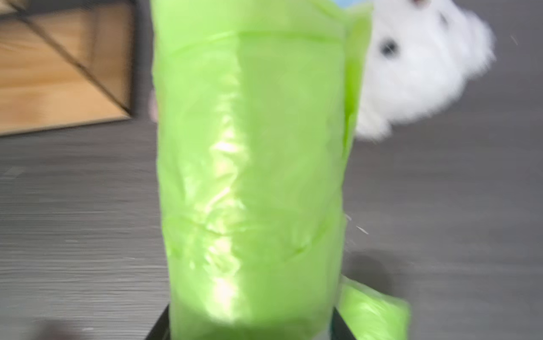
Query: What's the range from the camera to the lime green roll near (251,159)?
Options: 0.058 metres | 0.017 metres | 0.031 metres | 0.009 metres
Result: 0.058 metres
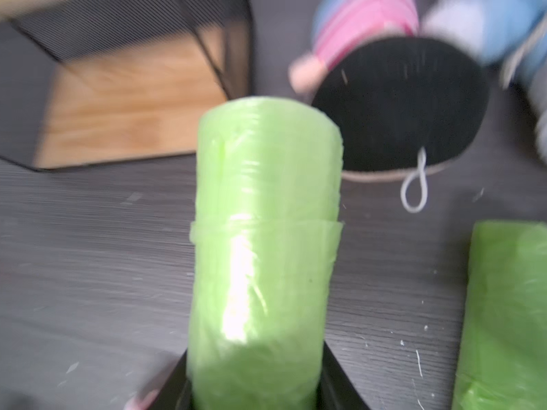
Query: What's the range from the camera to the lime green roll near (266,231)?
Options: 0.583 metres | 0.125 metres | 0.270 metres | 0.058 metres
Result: 0.058 metres
